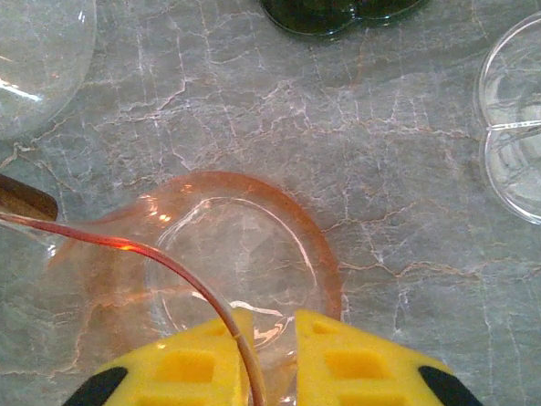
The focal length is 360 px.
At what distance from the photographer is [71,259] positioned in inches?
7.54

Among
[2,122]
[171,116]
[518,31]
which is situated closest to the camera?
[518,31]

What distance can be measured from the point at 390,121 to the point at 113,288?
0.514ft

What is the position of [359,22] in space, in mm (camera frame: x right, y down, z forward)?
(36, -73, 142)

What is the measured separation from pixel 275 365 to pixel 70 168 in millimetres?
143

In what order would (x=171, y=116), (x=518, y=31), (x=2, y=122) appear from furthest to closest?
(x=2, y=122)
(x=171, y=116)
(x=518, y=31)

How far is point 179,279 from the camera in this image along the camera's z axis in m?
0.174

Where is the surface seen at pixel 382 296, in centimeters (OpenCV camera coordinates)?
(4.7, 3.9, 15.1)

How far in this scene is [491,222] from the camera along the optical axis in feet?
0.453

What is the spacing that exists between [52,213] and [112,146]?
4.5 centimetres

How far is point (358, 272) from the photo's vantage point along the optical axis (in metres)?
0.153

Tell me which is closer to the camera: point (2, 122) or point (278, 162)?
point (278, 162)

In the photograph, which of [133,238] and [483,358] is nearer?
[483,358]

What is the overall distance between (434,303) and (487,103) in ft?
0.268

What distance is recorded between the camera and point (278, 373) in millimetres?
162

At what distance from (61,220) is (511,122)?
215 mm

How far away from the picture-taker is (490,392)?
0.143 m

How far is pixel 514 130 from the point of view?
13.4 cm

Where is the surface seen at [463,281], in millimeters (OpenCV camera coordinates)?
(77, 31, 142)

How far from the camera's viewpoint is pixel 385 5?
13.5cm

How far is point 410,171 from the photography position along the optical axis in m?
0.144

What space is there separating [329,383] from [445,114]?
0.389 ft

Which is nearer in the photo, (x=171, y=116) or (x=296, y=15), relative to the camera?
(x=296, y=15)
